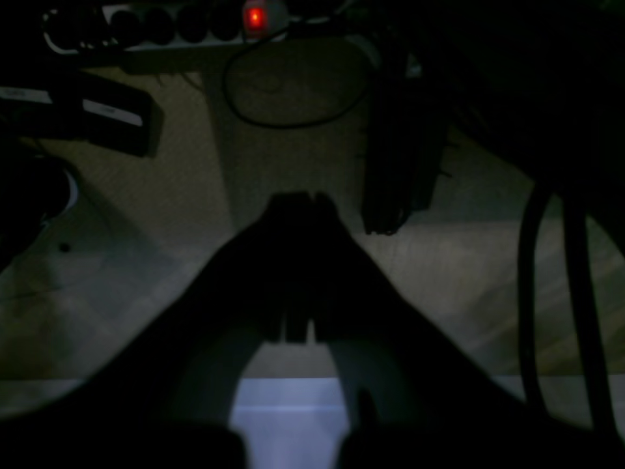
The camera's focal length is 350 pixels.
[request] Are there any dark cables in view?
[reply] Yes, several dark cables can be seen.
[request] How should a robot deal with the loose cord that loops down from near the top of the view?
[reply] Grip it gently and move it slowly, without yanking it, so that it doesn't snag or pull on whatever it's attached to.
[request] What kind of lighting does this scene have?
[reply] Very dim lighting
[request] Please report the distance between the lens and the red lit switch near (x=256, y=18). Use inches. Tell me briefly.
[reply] Approximately 15.7 inches.
